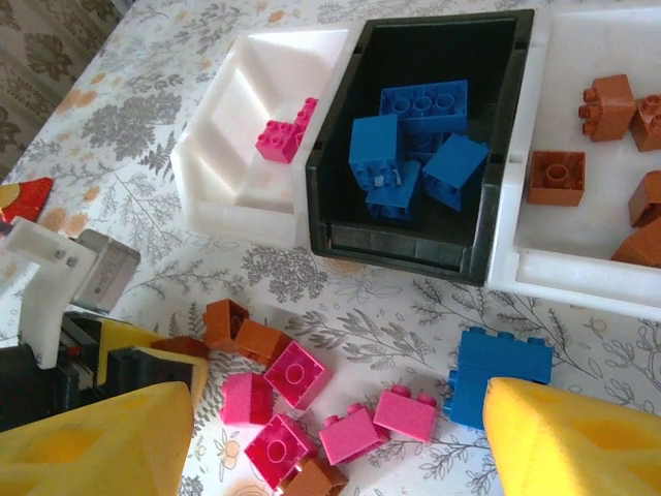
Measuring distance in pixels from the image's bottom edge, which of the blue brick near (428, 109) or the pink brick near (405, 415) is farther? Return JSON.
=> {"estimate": "the blue brick"}
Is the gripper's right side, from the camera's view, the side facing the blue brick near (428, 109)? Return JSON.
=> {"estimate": "yes"}
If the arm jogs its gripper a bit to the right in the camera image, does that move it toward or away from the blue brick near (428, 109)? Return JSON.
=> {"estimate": "toward"}
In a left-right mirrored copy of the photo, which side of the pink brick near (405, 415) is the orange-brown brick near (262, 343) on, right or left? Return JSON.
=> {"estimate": "right"}
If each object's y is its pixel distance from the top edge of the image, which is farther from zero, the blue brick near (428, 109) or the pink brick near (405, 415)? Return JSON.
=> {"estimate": "the pink brick"}
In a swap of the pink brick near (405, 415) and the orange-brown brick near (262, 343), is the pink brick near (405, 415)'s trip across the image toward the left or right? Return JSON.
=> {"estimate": "left"}
